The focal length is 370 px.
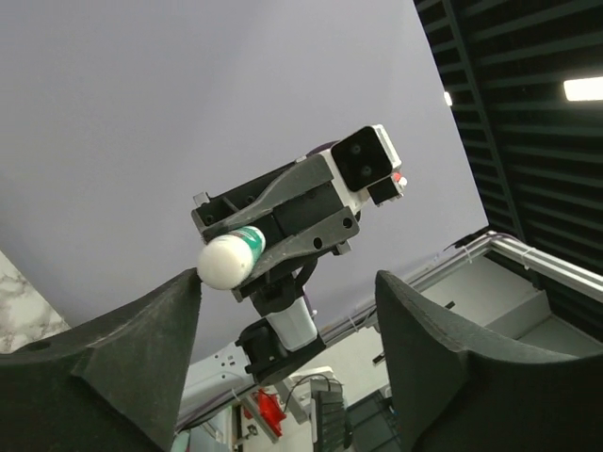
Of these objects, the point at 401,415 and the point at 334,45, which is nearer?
the point at 401,415

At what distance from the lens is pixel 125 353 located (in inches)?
3.37

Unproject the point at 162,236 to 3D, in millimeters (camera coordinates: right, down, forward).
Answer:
(-300, 13, 778)

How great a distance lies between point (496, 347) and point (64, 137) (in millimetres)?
819

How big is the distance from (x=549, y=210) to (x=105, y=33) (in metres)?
2.610

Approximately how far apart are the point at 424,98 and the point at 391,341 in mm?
747

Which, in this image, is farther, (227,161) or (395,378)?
(227,161)

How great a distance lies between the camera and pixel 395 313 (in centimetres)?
11.7

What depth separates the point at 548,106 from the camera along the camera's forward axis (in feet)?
6.376

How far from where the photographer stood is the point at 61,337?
0.081m

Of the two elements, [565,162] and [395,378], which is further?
[565,162]

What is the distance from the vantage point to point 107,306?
802 millimetres

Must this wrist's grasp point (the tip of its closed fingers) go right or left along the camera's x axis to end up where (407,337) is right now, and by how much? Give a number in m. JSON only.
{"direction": "right", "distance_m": 0.036}

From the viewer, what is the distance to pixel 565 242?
243.7cm

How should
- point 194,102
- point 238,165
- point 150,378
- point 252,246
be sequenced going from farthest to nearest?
point 238,165 > point 194,102 > point 252,246 > point 150,378

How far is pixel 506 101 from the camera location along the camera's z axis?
2235 millimetres

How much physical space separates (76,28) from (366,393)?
3.001 m

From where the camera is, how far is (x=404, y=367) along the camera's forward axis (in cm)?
10.6

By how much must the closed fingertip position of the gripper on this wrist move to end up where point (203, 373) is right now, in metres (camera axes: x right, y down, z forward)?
(-0.147, 0.199, 0.411)

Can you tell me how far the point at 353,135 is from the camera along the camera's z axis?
0.283 m

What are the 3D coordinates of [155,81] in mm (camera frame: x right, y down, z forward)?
(-279, -279, 686)

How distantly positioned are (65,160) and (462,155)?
82.2cm

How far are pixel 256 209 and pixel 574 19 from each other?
212.1 centimetres

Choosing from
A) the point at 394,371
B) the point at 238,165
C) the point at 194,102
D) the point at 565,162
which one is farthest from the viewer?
the point at 565,162

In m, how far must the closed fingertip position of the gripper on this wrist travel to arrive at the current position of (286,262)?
0.105

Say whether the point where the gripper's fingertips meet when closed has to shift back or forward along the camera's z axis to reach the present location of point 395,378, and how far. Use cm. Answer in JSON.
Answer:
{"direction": "back", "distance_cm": 3.2}

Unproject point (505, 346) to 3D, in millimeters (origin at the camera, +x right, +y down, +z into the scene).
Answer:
(40, 23, 73)
